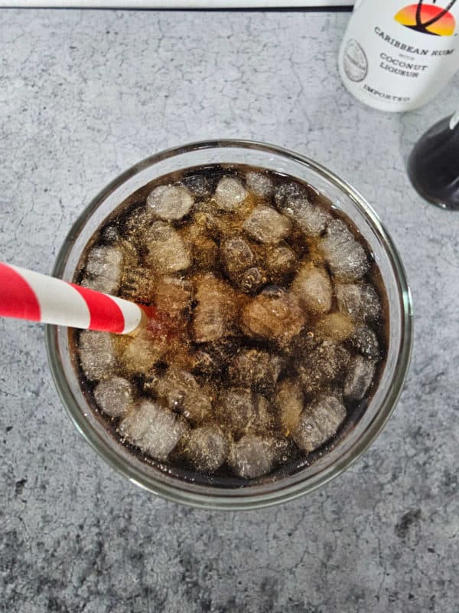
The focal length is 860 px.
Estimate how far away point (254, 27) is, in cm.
25.6
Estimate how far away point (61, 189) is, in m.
0.246
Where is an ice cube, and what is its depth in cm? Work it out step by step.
Pixel: (212, 309)
Edges: (210, 342), (213, 275)
Size in pixels = √((213 - 210)² + (342 - 275)²) = 67 px
Physical size ≈ 1.6 cm
Depth = focal length × physical size / size in pixels = 860 × 1.6 / 67 = 20.5 cm
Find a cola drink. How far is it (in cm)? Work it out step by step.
Pixel: (232, 323)
Edges: (232, 484), (235, 165)
Size in pixels = √((235 - 232)² + (484 - 165)²) = 319 px
Physical size ≈ 7.7 cm
Depth = focal length × physical size / size in pixels = 860 × 7.7 / 319 = 20.8 cm
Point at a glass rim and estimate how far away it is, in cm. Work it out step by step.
Pixel: (241, 494)
Edges: (195, 506), (296, 154)
Size in pixels = √((296 - 195)² + (506 - 154)²) = 366 px
Physical size ≈ 8.7 cm
Depth = focal length × physical size / size in pixels = 860 × 8.7 / 366 = 20.4 cm
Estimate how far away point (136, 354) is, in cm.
20.5
